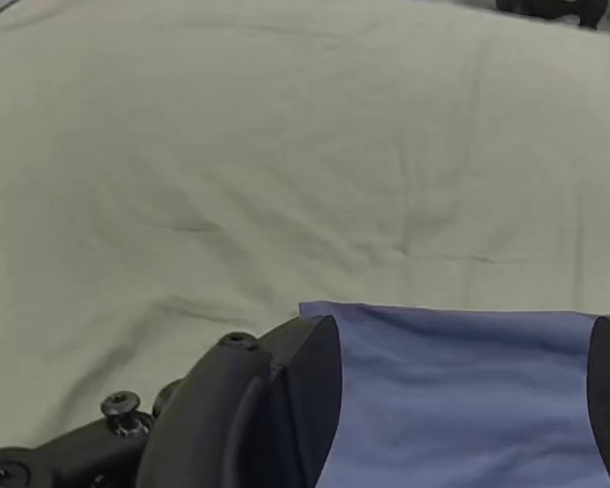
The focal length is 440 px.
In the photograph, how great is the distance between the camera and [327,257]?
350 mm

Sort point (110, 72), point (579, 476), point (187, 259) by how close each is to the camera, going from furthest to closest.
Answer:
point (110, 72) → point (187, 259) → point (579, 476)

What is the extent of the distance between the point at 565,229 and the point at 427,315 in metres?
0.181

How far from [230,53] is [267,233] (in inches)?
14.51

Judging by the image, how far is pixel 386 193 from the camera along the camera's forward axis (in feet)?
1.321

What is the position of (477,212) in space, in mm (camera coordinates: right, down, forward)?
(156, -26, 380)

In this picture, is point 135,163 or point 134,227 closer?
point 134,227

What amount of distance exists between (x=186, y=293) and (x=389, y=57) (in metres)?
0.485

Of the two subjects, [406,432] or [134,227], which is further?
[134,227]

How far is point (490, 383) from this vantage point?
0.854 feet

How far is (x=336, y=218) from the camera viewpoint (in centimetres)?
38.0

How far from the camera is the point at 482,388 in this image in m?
0.259

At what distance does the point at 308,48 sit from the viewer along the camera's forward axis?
0.630 meters

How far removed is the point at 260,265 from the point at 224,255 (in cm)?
3.1

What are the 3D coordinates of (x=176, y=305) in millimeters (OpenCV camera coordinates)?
(-94, 46, 319)

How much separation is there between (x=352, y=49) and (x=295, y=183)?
1.117 ft

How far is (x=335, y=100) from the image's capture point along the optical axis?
1.704 feet

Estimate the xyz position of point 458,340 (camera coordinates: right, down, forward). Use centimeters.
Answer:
(9.8, 6.8, 28.3)

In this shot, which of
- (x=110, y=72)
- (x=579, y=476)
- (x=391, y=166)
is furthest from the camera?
(x=110, y=72)

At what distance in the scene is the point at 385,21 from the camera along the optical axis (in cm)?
73.8

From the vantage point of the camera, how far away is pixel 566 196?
39.4cm

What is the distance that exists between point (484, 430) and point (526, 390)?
0.133ft

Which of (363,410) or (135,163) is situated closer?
(363,410)
